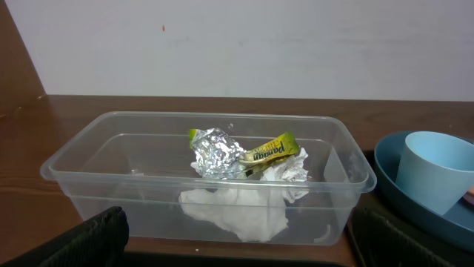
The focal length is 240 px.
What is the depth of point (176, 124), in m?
0.325
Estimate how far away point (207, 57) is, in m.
0.557
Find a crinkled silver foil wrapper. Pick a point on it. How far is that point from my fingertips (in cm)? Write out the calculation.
Where the fingertips would meet: pixel (236, 219), depth ~ 9.5 cm
Crinkled silver foil wrapper: pixel (219, 151), depth ~ 31.5 cm
Ahead = object depth - fingertip depth = 31.5 - 9.5 = 22.0 cm
Right of the fingertips ~ -2.4 cm
Down from the fingertips ~ -1.1 cm
Total distance = sqrt(ahead**2 + right**2 + down**2) = sqrt(22.0**2 + (-2.4)**2 + (-1.1)**2) = 22.2 cm
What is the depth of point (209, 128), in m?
0.326
